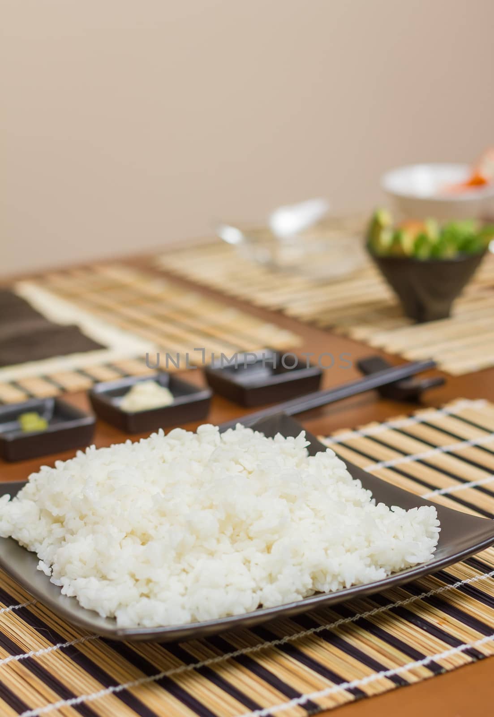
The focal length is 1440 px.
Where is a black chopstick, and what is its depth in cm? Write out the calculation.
Pixel: (336, 393)
Endpoints: (219, 427), (434, 363)
Apparent span = sqrt((434 - 219)^2 + (427 - 363)^2) = 224 px
Actual span: about 15.3 cm
Depth = focal length * actual span / apparent span = 1440 * 15.3 / 224 = 98.4 cm
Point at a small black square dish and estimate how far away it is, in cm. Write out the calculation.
Pixel: (150, 417)
Endpoints: (91, 404), (210, 401)
Apparent span = sqrt((210 - 91)^2 + (404 - 401)^2) = 119 px
Actual span: about 8.1 cm
Depth = focal length * actual span / apparent span = 1440 * 8.1 / 119 = 98.0 cm
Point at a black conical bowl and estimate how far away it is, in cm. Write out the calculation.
Pixel: (427, 282)
Endpoints: (388, 282), (470, 278)
Apparent span = sqrt((470 - 388)^2 + (282 - 278)^2) = 82 px
Actual span: about 6.6 cm
Depth = focal length * actual span / apparent span = 1440 * 6.6 / 82 = 115.9 cm
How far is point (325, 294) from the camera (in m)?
1.282
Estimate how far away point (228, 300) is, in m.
1.275
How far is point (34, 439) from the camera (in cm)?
93.0
